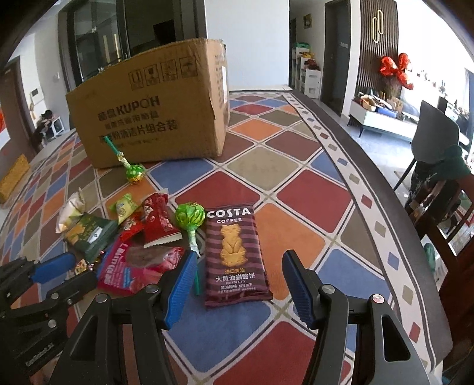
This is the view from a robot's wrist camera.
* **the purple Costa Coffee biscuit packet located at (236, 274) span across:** 4 cm
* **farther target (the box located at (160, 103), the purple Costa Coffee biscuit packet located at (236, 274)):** the box
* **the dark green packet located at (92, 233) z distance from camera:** 13 cm
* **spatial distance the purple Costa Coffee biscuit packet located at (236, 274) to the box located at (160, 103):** 19 cm
